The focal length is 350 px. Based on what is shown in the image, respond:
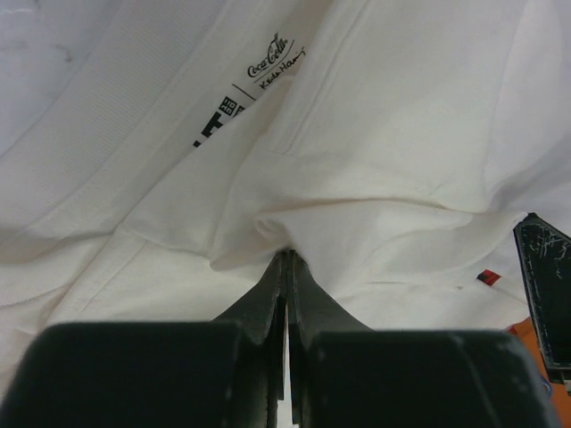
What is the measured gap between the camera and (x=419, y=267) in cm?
21.7

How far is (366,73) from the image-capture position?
11.0 centimetres

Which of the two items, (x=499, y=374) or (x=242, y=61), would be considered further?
(x=242, y=61)

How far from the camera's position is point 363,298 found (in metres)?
0.245

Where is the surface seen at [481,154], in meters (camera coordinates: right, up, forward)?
(0.089, 0.028, 0.162)

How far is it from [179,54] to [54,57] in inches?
1.21

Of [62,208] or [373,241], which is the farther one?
[373,241]

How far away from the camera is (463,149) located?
6.04 inches

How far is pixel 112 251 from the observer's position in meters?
0.124

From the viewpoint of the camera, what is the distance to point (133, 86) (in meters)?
0.098

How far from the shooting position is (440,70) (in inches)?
4.64

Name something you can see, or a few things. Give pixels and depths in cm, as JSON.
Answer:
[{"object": "neck label", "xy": [259, 86], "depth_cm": 11.3}, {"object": "pinched cloth", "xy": [308, 230], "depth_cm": 14.3}]

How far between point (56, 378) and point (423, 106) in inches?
5.09

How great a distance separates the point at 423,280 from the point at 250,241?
5.87 inches

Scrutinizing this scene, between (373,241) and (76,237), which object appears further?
(373,241)

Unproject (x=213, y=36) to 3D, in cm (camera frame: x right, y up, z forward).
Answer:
(-2.2, 5.1, 9.8)

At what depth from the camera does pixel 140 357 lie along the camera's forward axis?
0.104 ft

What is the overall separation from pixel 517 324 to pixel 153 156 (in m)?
0.698
